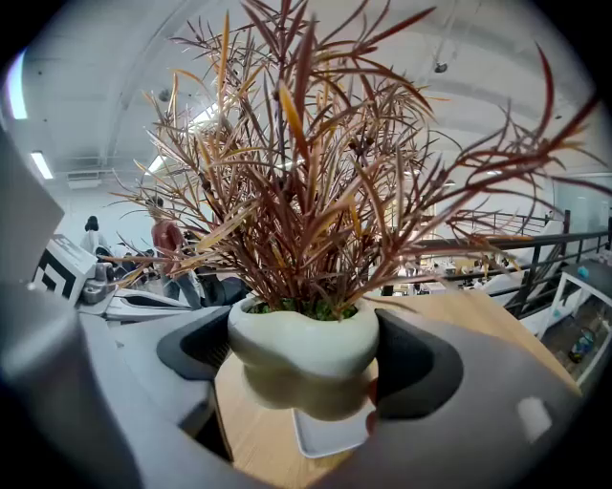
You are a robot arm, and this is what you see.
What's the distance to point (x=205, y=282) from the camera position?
116.7 cm
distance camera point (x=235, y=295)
126.6 cm
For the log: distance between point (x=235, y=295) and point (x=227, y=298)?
8.9 cm
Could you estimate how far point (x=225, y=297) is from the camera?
119.3 cm
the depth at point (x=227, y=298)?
120.0 cm
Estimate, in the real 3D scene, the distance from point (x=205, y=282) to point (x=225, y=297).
23.8 cm
